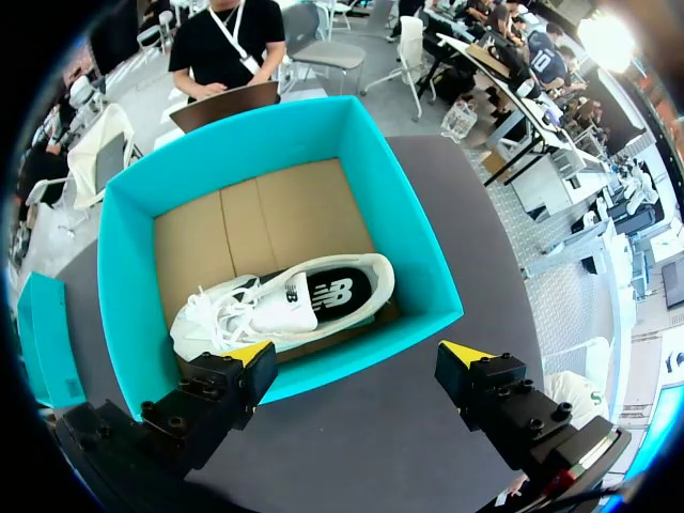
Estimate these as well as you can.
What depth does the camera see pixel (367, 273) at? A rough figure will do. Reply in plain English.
Along the camera's viewing axis, pixel (367, 273) is 27 cm out.

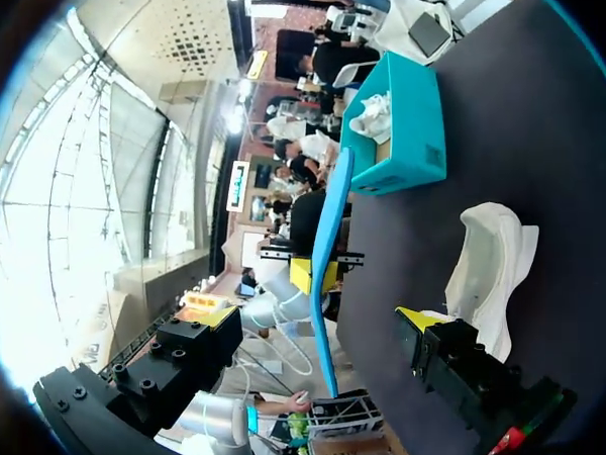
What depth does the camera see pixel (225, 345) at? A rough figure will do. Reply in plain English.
Along the camera's viewing axis, pixel (225, 345) is 9 cm out.

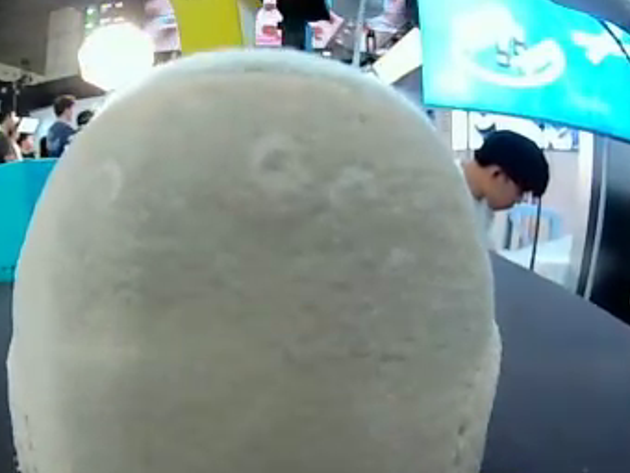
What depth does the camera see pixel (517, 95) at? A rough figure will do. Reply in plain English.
Along the camera's viewing axis, pixel (517, 95) is 143 cm out.

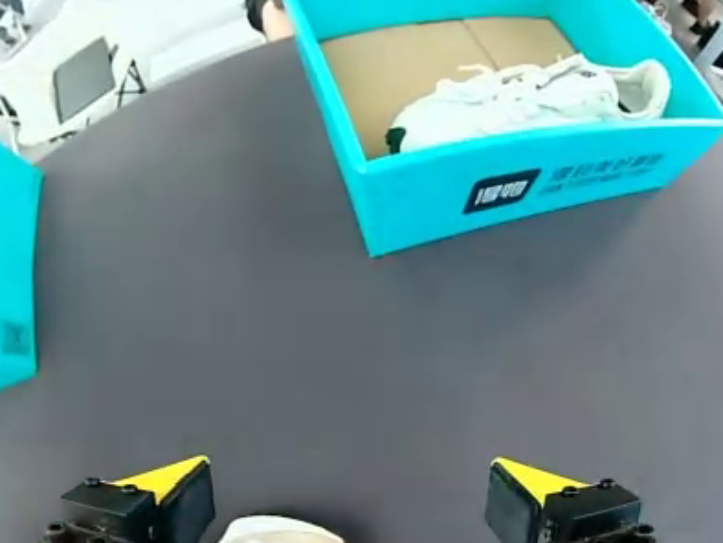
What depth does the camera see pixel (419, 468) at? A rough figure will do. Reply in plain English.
Along the camera's viewing axis, pixel (419, 468) is 28 cm out.

